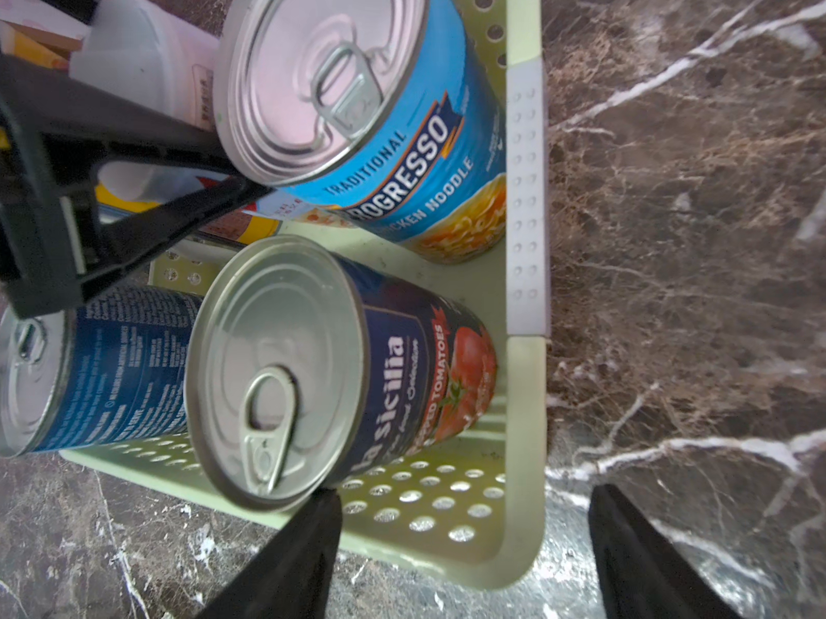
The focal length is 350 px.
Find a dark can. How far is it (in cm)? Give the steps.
Position in the image: (342, 370)
Opposite edges: (275, 238), (373, 465)
Apparent size = √((373 - 275)² + (465 - 238)²) = 247 px
Real size ≈ 7.0 cm
Depth = focal length × real size / apparent size = 350 × 7.0 / 247 = 9.9 cm
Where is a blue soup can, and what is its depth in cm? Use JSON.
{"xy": [87, 368], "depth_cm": 15.5}
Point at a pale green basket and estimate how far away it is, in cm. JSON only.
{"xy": [445, 512], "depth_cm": 12.7}
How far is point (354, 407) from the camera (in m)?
0.091
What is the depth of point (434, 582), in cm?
18.9
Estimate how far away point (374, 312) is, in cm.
9.8
